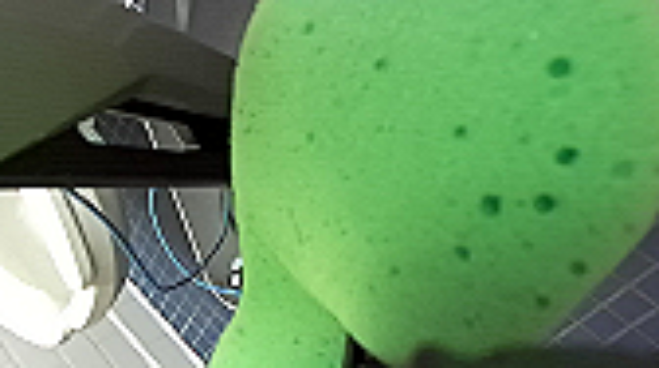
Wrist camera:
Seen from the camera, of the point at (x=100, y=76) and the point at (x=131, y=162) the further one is the point at (x=131, y=162).
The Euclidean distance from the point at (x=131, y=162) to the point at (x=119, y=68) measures 4.0 centimetres.
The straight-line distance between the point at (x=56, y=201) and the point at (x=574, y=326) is 85.1 centimetres.
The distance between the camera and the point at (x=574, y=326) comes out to 59.4 centimetres.
